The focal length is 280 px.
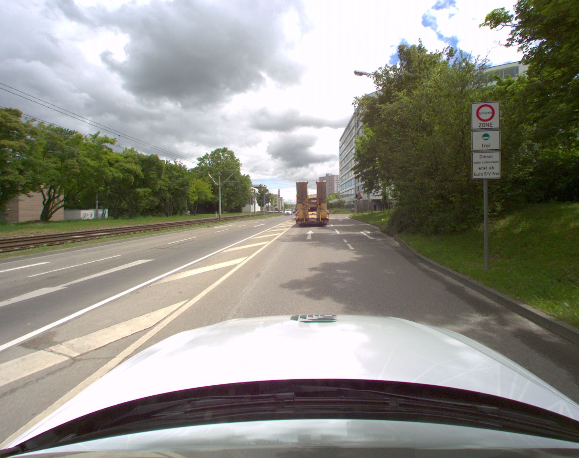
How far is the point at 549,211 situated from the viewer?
324 inches

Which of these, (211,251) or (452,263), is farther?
(211,251)

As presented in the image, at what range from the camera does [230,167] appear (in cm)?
7209

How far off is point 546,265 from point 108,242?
15935 millimetres

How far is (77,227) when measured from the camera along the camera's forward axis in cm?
2349

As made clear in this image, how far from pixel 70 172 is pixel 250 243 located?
76.1ft

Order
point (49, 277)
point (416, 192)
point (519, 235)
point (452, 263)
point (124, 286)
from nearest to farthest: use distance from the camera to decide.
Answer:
point (124, 286) < point (452, 263) < point (49, 277) < point (519, 235) < point (416, 192)

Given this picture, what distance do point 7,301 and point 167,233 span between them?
1319 centimetres

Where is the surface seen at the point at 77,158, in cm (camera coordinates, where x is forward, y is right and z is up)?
(2376, -1695, 567)

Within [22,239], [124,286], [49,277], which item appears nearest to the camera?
[124,286]

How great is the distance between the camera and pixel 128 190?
3331cm

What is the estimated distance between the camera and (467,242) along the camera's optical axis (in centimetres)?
871

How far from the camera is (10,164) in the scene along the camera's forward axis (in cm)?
1962

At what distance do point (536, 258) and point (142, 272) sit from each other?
9.32 metres

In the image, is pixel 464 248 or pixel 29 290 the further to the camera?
pixel 464 248

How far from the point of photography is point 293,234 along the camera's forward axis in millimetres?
15884

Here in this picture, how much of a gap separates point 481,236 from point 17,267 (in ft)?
45.9

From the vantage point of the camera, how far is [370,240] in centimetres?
1231

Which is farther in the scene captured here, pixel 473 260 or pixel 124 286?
pixel 473 260

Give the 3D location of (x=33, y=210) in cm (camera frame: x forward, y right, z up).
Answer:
(4097, -3447, 261)

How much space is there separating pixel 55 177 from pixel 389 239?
2512 centimetres

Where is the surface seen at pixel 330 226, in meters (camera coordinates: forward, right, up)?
(20.46, 3.07, 0.22)

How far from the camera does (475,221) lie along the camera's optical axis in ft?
32.1
